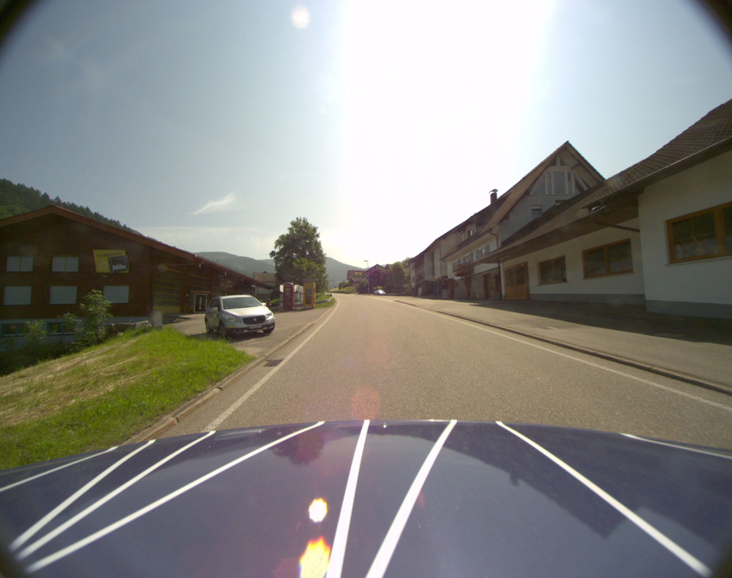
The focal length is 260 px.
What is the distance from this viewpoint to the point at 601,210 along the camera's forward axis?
919 cm

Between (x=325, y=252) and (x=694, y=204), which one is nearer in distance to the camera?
(x=694, y=204)

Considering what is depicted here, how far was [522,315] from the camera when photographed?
12.4 meters

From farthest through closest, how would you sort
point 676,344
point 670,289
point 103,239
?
point 103,239
point 670,289
point 676,344

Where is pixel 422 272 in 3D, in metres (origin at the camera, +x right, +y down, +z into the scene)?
(12.03, -4.22, 55.85)

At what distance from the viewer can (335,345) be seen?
797 cm

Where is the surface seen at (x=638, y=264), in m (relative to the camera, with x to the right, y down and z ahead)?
(11.02, -1.10, 10.44)

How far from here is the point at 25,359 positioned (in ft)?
50.3

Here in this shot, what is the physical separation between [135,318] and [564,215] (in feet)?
109

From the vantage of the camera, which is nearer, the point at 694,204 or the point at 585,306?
the point at 694,204

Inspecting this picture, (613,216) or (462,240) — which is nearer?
(613,216)

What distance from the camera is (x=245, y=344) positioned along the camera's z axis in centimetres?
863

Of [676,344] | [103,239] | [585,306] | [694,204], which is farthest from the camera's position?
[103,239]

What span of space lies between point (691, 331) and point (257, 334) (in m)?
13.8

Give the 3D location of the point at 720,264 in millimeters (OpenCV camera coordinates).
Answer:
(9784, -764, 7131)

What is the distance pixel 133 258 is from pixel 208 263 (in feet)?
18.3

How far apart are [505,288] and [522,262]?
9.21 ft

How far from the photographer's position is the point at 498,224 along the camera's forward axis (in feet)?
66.1

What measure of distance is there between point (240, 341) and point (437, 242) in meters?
36.2

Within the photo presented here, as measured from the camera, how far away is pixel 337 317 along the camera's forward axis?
1620 cm

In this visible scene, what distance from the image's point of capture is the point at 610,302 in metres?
11.7

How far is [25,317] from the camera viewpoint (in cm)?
2076

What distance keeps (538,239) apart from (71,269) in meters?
34.2
